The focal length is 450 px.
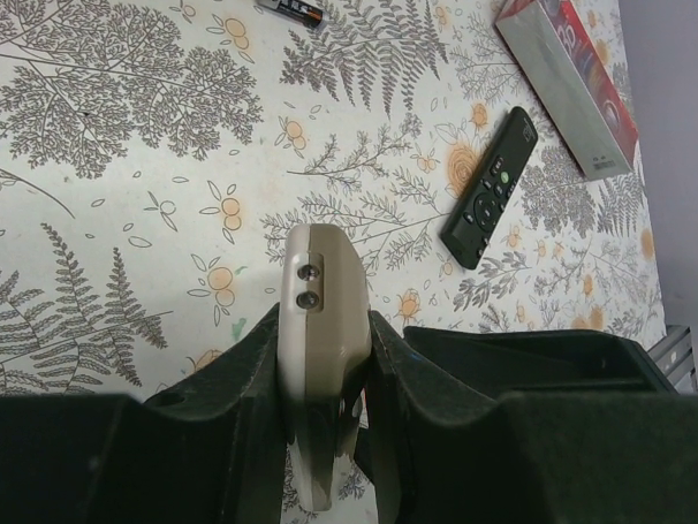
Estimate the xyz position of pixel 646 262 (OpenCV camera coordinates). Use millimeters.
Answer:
(369, 0, 567)

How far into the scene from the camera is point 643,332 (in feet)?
1.795

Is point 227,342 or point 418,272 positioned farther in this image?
point 418,272

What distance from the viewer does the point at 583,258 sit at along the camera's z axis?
46.1 centimetres

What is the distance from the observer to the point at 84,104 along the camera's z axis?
0.614 ft

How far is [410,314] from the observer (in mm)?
301

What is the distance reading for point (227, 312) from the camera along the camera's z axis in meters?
0.221

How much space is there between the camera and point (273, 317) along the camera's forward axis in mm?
134

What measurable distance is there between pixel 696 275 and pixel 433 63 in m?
0.502

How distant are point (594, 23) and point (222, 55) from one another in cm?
48.0

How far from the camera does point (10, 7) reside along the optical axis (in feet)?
0.568

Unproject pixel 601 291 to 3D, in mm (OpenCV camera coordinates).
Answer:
(267, 32, 482)

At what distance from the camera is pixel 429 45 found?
332mm

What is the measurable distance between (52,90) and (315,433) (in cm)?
17.4

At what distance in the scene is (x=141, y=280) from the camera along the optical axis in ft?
0.645

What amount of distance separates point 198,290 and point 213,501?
0.534 feet

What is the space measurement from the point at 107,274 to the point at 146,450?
169 millimetres

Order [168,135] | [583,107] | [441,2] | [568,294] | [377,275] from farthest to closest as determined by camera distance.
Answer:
[568,294], [583,107], [441,2], [377,275], [168,135]

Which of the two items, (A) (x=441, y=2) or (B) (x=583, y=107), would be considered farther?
(B) (x=583, y=107)

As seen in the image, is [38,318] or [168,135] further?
[168,135]

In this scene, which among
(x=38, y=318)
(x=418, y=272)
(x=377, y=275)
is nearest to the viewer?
(x=38, y=318)

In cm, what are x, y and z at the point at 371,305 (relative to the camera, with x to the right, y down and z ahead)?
(1.4, 2.7, 28.0)

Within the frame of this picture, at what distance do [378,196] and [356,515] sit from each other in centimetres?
19.3
